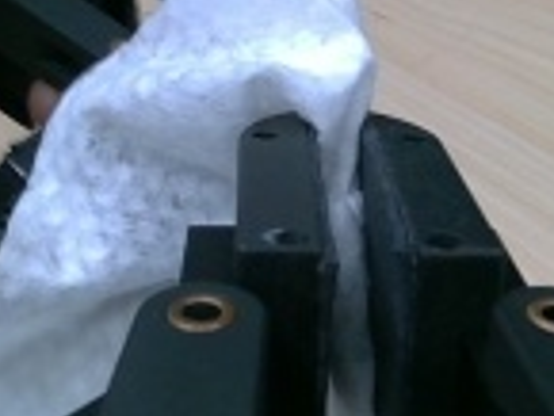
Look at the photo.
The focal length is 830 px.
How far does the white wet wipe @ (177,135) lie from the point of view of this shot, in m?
about 0.097 m
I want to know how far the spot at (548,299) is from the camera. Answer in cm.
about 7.2 cm
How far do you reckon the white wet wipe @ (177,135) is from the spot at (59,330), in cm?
about 2.7 cm
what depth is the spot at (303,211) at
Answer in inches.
about 3.0 in
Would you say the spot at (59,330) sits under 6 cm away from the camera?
no
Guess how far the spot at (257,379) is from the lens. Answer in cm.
about 6.1 cm
